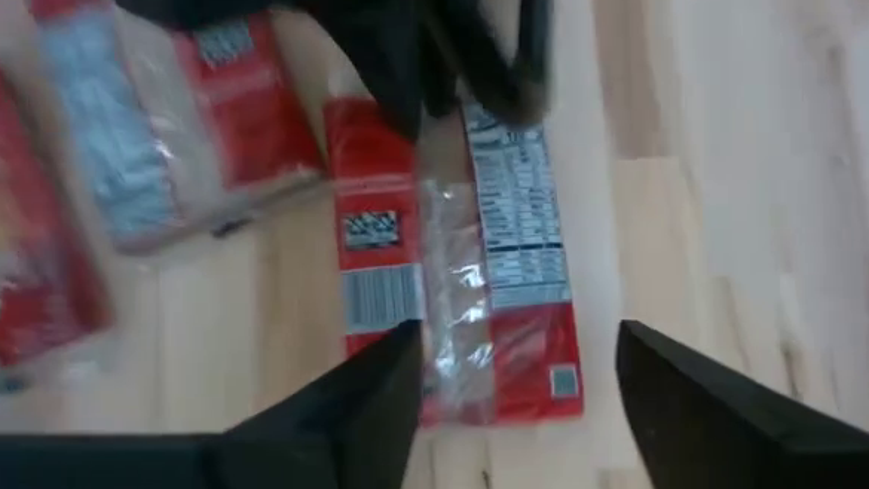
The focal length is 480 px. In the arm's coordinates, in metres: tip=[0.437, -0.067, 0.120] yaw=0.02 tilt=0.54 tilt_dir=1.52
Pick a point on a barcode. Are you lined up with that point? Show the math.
Barcode: at (386, 308)
Going straight down, the gripper lands at: (487, 344)
Gap right in the picture ≈ -0.041 m
Gap up in the picture ≈ 0.013 m
Picture right, in the arm's axes = (cos(yaw), sin(yaw)) = (cos(0.02), sin(0.02)) = (1.000, 0.020)
Picture up, in the arm's axes = (-sin(yaw), cos(yaw)) = (-0.020, 1.000)
Move = gap right × picture right + gap up × picture up = -0.041 × (1.000, 0.020) + 0.013 × (-0.020, 1.000) = (-0.041, 0.012) m
New position = tip + move = (0.437, -0.067) + (-0.041, 0.012) = (0.396, -0.055) m
Distance to move = √((-0.041)² + 0.012²) = 0.043 m
Lined up (within 0.02 m)? 0.043 ≥ 0.02, so no
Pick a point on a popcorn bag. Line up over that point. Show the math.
Popcorn bag: at (192, 135)
Going straight down, the gripper lands at: (487, 344)
Gap right in the picture ≈ -0.133 m
Gap up in the picture ≈ 0.090 m
Picture right, in the arm's axes = (cos(yaw), sin(yaw)) = (cos(0.02), sin(0.02)) = (1.000, 0.020)
Picture up, in the arm's axes = (-sin(yaw), cos(yaw)) = (-0.020, 1.000)
Move = gap right × picture right + gap up × picture up = -0.133 × (1.000, 0.020) + 0.090 × (-0.020, 1.000) = (-0.135, 0.087) m
New position = tip + move = (0.437, -0.067) + (-0.135, 0.087) = (0.302, 0.020) m
Distance to move = √((-0.135)² + 0.087²) = 0.161 m
Lined up before moving (within 0.02 m)? 0.161 ≥ 0.02, so no
